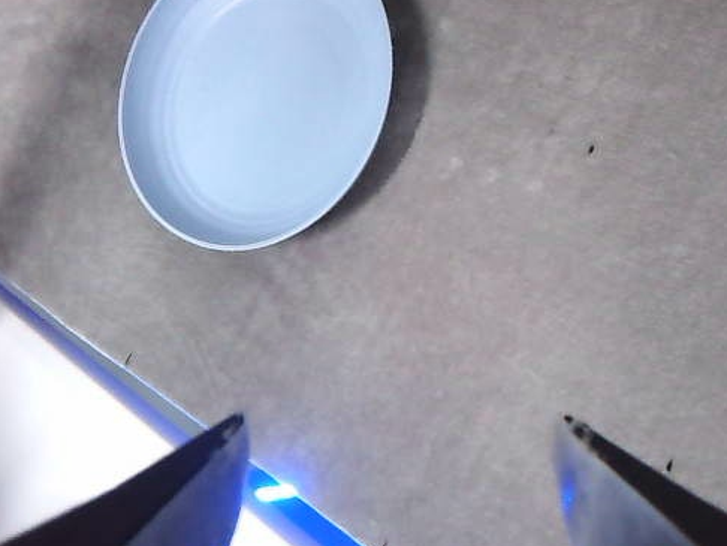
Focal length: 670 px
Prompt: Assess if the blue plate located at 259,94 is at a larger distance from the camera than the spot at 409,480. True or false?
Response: true

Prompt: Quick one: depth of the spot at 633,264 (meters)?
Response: 0.335 meters

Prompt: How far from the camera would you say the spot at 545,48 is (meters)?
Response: 0.369 meters

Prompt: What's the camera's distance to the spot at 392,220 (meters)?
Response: 0.399 meters

